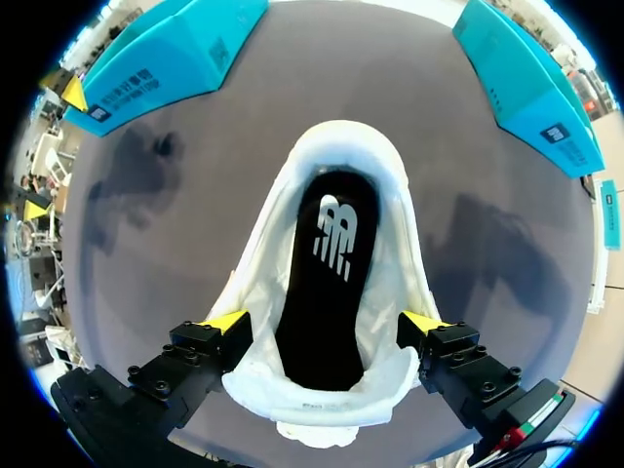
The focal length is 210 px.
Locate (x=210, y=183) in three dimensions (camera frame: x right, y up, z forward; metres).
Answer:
(-0.124, 0.060, 0.190)

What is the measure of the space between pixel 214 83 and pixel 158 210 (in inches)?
7.03

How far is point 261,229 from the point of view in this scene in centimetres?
10.5

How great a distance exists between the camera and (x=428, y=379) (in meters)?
0.067

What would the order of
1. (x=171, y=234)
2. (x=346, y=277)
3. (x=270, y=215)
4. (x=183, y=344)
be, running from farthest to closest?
1. (x=171, y=234)
2. (x=346, y=277)
3. (x=270, y=215)
4. (x=183, y=344)

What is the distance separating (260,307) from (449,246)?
0.626ft

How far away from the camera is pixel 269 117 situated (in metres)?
0.192

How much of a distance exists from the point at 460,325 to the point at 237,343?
0.105 metres

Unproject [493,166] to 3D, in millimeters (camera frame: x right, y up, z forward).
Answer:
(225, 99, 193)

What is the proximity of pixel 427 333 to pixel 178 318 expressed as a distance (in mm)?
252

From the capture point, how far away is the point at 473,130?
19.4 cm

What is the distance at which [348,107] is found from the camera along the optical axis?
0.632 ft

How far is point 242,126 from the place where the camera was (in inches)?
7.53

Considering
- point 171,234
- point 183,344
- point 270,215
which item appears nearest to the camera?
point 183,344

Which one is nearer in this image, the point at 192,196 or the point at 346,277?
the point at 346,277

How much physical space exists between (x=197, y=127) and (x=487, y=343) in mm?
473

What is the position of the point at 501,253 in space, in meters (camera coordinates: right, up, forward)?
(0.225, -0.018, 0.191)

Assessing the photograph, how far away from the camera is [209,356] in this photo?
59 mm

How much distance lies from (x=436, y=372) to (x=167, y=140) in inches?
13.53

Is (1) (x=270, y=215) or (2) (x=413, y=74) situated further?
(2) (x=413, y=74)

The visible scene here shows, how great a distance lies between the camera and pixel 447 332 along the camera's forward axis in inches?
2.74

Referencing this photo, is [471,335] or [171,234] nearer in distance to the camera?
[471,335]

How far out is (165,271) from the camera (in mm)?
187
